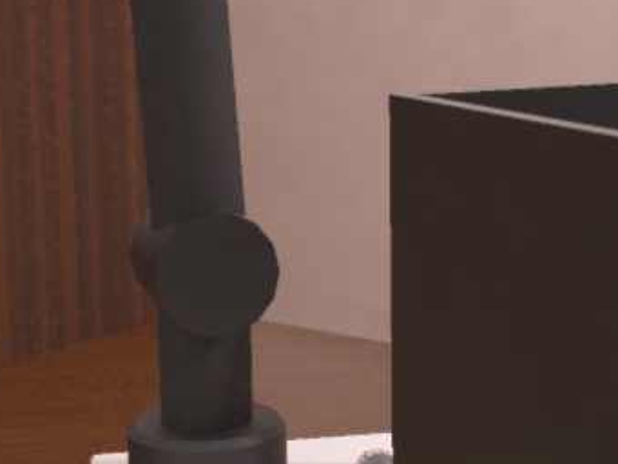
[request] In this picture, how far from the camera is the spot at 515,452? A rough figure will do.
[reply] 51cm.
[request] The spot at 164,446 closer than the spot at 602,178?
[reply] No.
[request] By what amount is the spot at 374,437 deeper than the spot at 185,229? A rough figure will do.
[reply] 13cm.
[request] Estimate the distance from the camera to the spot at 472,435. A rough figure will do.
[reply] 54cm.
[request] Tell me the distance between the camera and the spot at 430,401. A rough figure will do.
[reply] 57cm.
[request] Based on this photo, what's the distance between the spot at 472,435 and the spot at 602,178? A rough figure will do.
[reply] 12cm.
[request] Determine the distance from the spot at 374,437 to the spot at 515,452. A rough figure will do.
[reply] 39cm.
